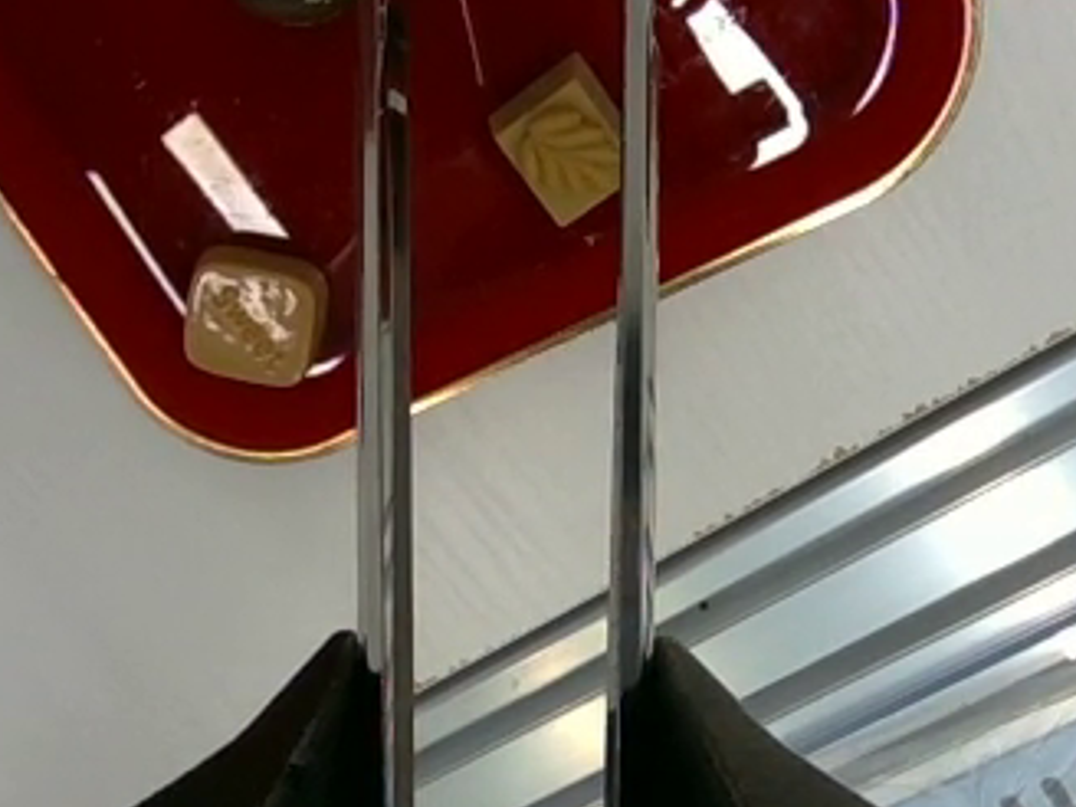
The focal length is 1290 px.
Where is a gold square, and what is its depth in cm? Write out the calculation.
Location: (559, 136)
Edges: (529, 88), (610, 195)
Size in the image = √((610 − 529)² + (195 − 88)²) = 134 px
Real size ≈ 2.3 cm
Distance from the camera = focal length × real size / size in the image = 1290 × 2.3 / 134 = 22.1 cm
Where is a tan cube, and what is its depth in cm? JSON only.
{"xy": [260, 313], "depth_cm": 24.7}
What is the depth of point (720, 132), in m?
0.238
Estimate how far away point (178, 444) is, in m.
0.277
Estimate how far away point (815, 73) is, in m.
0.233
